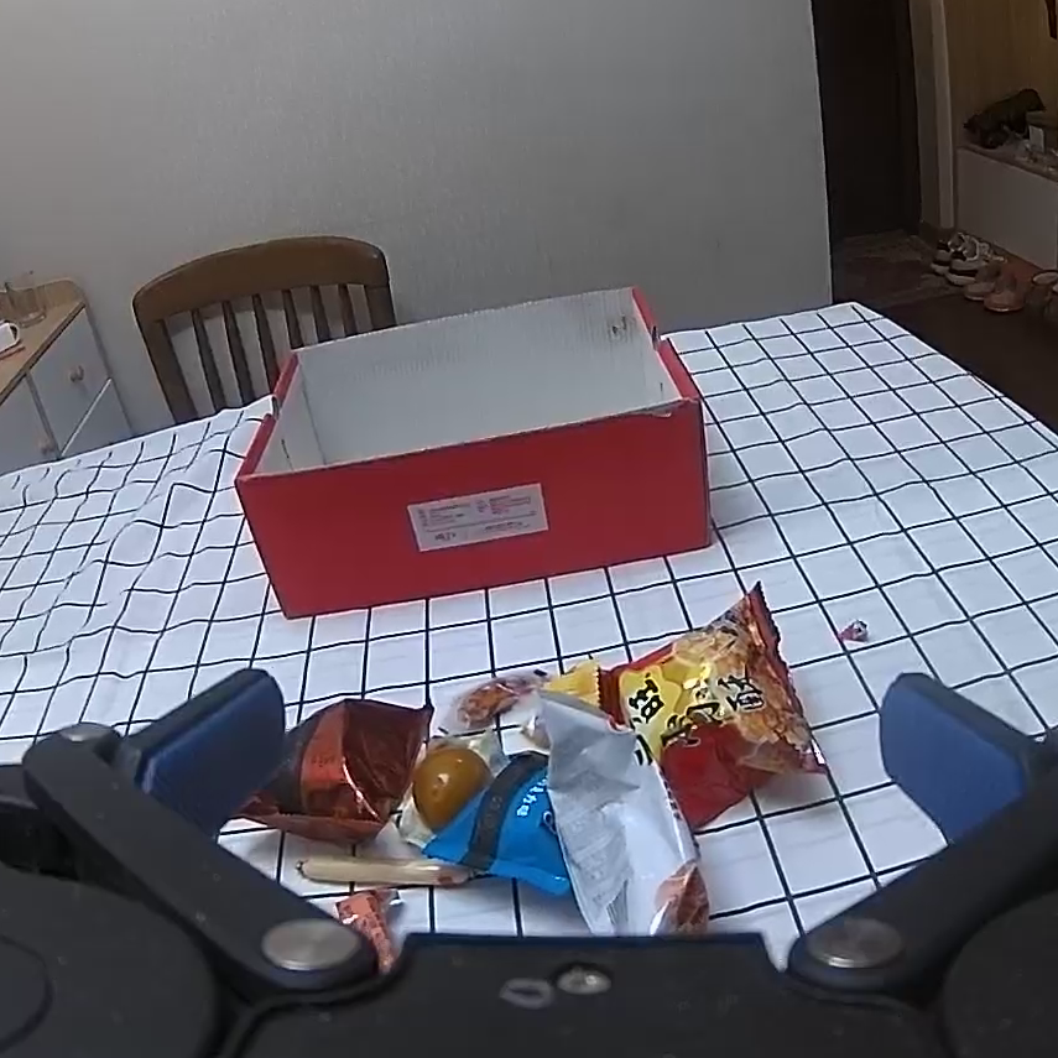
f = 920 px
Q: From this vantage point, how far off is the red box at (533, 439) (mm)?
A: 519 mm from the camera.
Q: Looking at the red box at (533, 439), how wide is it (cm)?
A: roughly 27.5 cm
